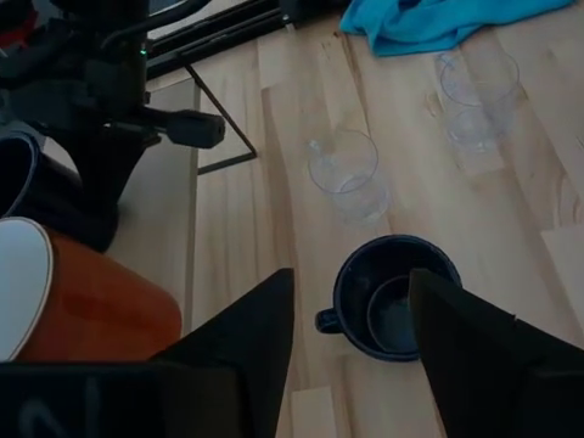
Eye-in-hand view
Is the orange-brown mug at (38,302) on the gripper's right or left side?
left
Let me know the depth of the orange-brown mug at (38,302). Answer in inches. Roughly is fine.
7 inches
